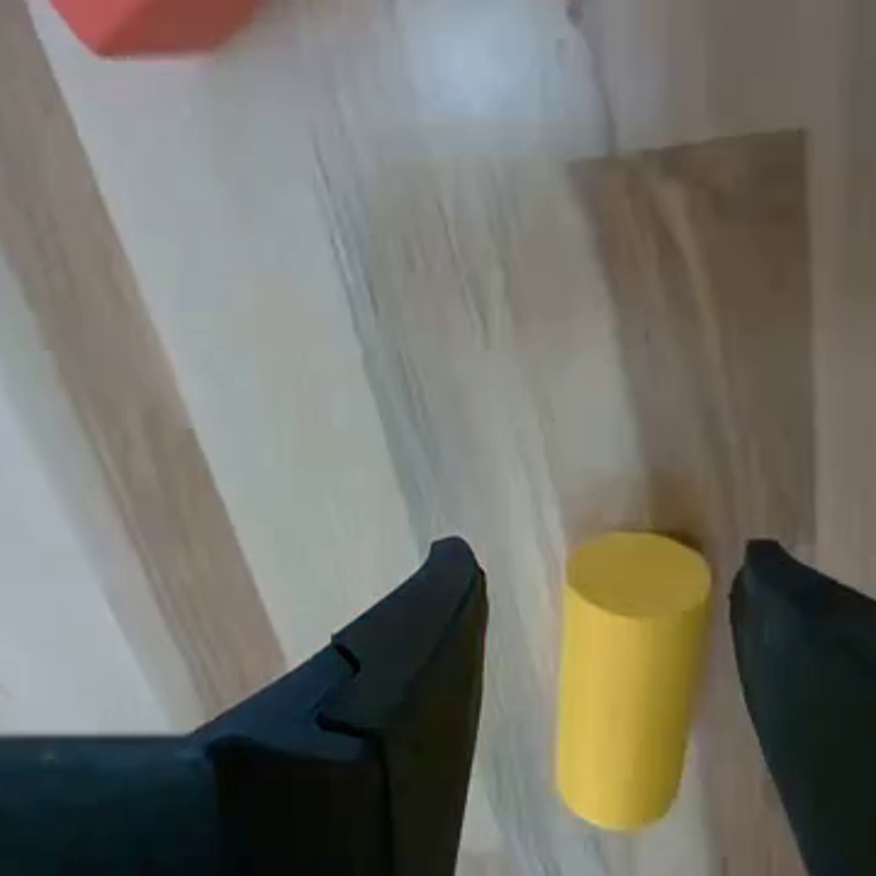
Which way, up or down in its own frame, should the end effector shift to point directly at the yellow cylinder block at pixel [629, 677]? down
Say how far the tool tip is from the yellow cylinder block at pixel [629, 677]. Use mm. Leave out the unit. 47
